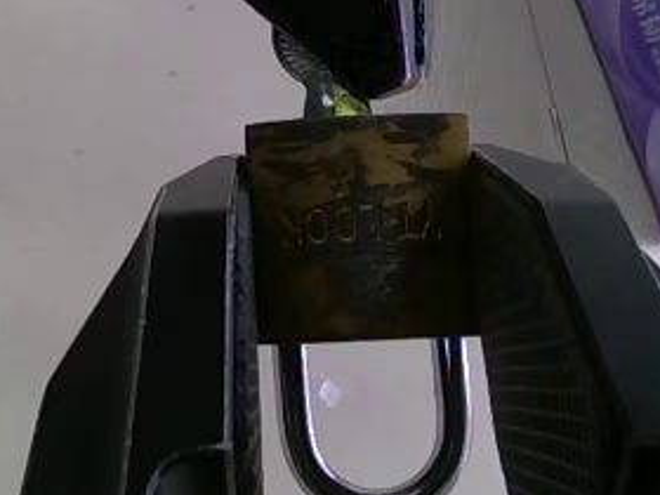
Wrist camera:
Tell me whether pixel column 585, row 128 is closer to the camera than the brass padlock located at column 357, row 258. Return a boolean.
false
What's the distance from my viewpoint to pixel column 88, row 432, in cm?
6 centimeters
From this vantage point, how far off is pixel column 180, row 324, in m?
0.07 meters
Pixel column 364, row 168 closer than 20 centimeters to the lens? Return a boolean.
true
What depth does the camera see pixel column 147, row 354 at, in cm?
7 centimeters
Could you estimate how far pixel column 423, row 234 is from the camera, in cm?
10 centimeters
